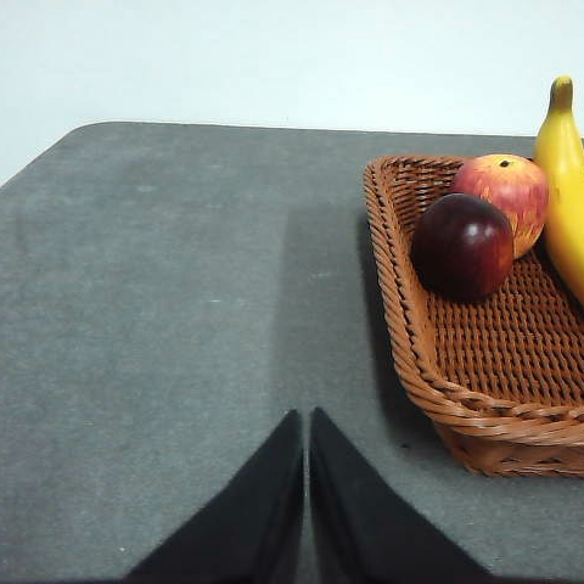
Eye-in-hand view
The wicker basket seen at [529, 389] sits 292 millimetres from the camera.
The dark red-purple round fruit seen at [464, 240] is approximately 62 millimetres in width.
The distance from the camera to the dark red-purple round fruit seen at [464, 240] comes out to 329 millimetres.
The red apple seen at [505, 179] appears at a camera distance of 369 millimetres.
